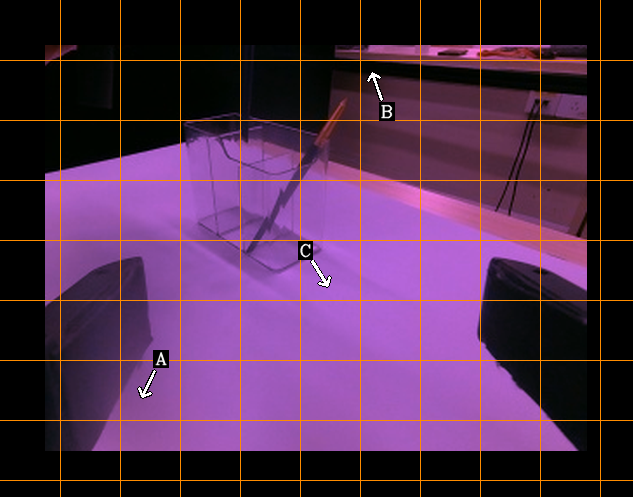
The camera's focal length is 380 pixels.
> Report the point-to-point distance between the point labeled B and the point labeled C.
140.3cm.
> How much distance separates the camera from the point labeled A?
20.2cm.
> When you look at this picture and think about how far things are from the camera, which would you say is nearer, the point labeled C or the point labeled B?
The point labeled C.
